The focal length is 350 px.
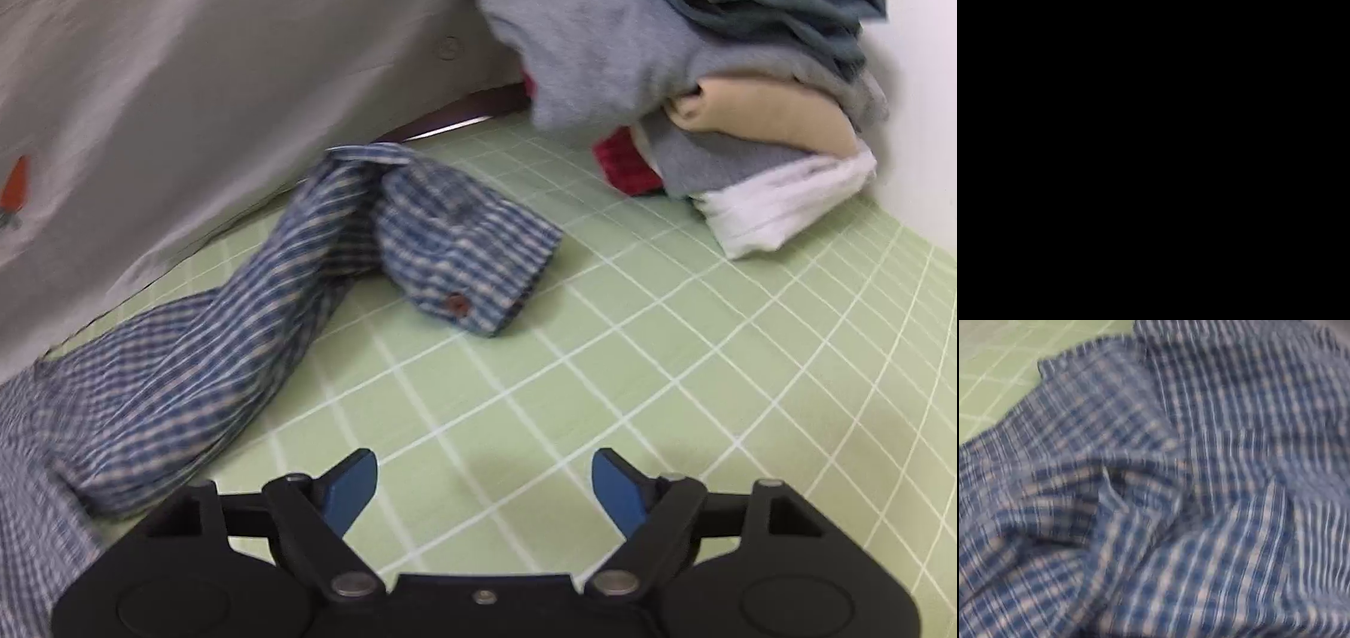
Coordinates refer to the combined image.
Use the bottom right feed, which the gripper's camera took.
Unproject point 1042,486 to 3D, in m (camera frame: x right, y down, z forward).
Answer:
(-0.050, 0.002, 0.150)

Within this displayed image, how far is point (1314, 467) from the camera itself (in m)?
0.213

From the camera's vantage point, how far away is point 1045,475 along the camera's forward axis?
0.496 ft

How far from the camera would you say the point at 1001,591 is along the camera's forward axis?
0.436ft

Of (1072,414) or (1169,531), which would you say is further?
(1072,414)

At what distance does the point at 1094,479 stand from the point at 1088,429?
0.221 feet

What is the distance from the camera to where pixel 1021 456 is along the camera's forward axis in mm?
229

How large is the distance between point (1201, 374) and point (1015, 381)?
0.514ft

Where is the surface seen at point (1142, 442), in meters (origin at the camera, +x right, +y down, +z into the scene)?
(-0.007, -0.021, 0.195)

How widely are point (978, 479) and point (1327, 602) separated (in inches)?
8.88

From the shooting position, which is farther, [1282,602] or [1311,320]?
[1311,320]

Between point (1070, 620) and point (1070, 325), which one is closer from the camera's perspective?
point (1070, 620)

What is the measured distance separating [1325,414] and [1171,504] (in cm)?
13.2

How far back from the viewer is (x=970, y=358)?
31.0 centimetres

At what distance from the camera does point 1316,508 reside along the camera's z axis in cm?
17.3

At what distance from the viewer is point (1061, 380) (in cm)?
24.5

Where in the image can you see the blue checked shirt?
[1227,512]

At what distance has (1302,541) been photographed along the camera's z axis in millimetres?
161
